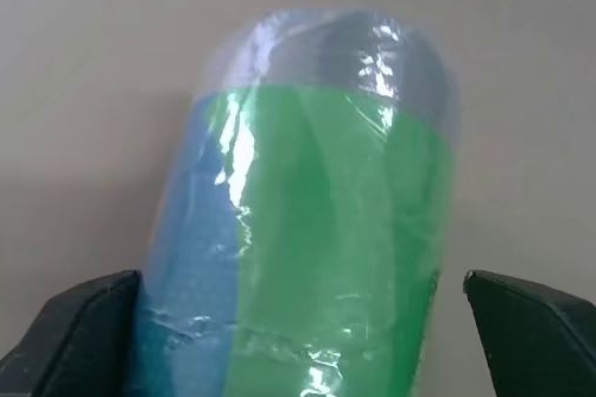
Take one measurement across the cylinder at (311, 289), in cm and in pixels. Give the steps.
Real size ≈ 5.0 cm
Opposite edges: (150, 259), (427, 312)
Apparent size = √((427 - 150)² + (312 - 259)²) = 282 px
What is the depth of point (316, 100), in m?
0.078
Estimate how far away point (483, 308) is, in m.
0.085
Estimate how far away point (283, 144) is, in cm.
7.7
